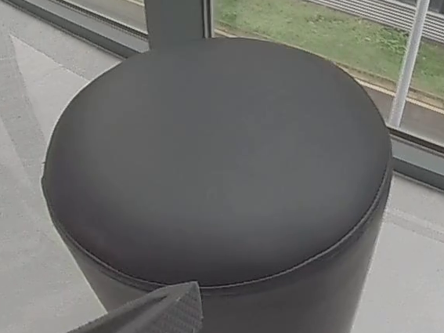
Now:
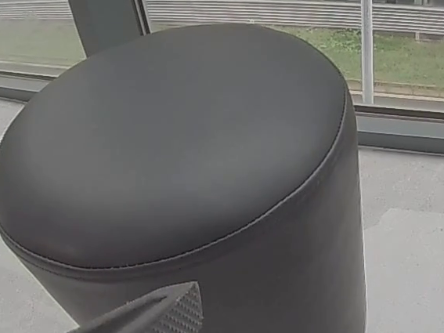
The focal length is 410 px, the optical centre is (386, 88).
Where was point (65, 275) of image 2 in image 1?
[107, 274]
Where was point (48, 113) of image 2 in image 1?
[112, 102]
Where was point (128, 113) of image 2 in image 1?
[186, 127]
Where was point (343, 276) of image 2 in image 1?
[341, 312]
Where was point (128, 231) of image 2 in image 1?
[171, 251]
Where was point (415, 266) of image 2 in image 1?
[404, 300]
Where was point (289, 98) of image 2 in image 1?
[336, 153]
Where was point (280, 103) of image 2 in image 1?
[328, 157]
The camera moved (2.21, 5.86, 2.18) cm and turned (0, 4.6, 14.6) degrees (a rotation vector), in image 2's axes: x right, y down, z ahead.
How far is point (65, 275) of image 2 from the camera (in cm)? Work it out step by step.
Match in image 1: (107, 274)
Lens distortion: too large to triangulate
Depth ≈ 19.3 cm
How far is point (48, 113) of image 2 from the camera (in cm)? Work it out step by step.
Match in image 1: (112, 102)
Lens distortion: too large to triangulate
Depth ≈ 28.8 cm
